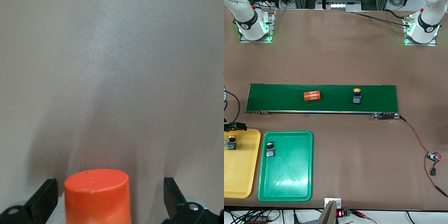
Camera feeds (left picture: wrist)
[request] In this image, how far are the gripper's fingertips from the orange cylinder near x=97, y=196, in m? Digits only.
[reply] 0.051
